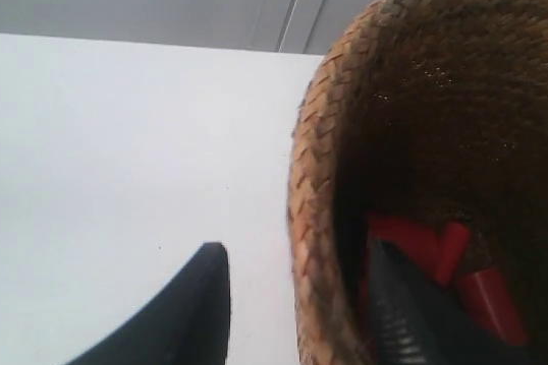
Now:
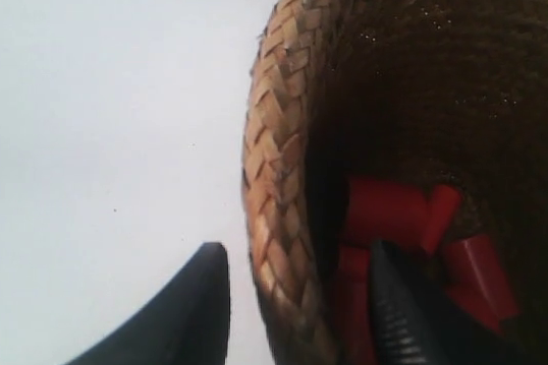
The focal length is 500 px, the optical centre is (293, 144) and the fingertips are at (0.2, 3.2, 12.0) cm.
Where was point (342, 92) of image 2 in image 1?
[364, 143]
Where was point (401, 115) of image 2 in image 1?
[414, 159]
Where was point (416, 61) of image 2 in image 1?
[423, 113]
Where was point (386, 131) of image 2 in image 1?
[402, 174]
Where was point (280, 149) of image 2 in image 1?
[316, 192]
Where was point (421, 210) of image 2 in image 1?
[433, 245]
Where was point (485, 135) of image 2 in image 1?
[489, 176]
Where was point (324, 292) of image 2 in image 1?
[347, 297]
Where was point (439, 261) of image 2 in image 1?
[453, 293]
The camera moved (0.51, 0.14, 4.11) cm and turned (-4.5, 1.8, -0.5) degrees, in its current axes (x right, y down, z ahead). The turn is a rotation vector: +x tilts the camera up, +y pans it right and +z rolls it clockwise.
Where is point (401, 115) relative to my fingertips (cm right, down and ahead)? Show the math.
Same point in image 1: (414, 159)
Lens distortion: small
Without the rotation = (414, 159) rotated by (4.5, -1.8, 0.5) degrees = (398, 121)
Shift in y = 121 - 115 = 6 px, too small to triangulate
Estimated depth ~ 31.9 cm
Right of the camera = (x - centre x) * depth / focal length = (401 - 293) * 31.9 / 500 = 6.9 cm
Down from the camera = (y - centre y) * depth / focal length = (115 - 144) * 31.9 / 500 = -1.9 cm
From the fingertips = (right, down, depth) - fingertips = (6.9, -1.9, 31.9) - (0.2, 3.2, 12.0) = (6.7, -5.1, 19.9) cm
Is that point where the fingertips would close? no
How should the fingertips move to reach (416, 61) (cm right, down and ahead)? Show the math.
Same point in image 1: (423, 113)
Lens distortion: small
Without the rotation = (423, 113) rotated by (4.5, -1.8, 0.5) degrees = (408, 75)
Shift in y = 75 - 61 = 14 px
Pixels from centre = 75 - 144 = -69 px
Depth = (focal length * move down - pixels from centre * move ahead) / shift = (500 * 0.14 - (-69) * 4.11) / 14 = (70 - (-283.59)) / 14 = 353.59 / 14 = 25.3 cm
Right of the camera = (x - centre x) * depth / focal length = (416 - 293) * 25.3 / 500 = 6.2 cm
Down from the camera = (y - centre y) * depth / focal length = (61 - 144) * 25.3 / 500 = -4.2 cm
From the fingertips = (right, down, depth) - fingertips = (6.2, -4.2, 25.3) - (0.2, 3.2, 12.0) = (6.0, -7.4, 13.3) cm
Is that point where the fingertips would close? no
